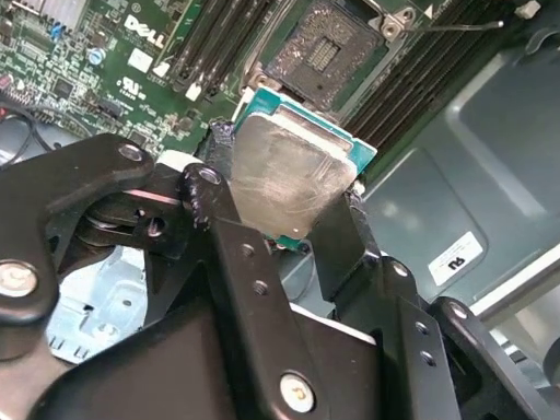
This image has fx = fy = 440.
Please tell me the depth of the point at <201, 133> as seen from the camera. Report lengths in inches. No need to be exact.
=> 12 inches.
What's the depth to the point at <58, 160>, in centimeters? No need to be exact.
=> 9 centimeters.
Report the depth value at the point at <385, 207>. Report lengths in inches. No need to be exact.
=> 12 inches.
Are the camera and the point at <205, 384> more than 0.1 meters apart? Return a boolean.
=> False
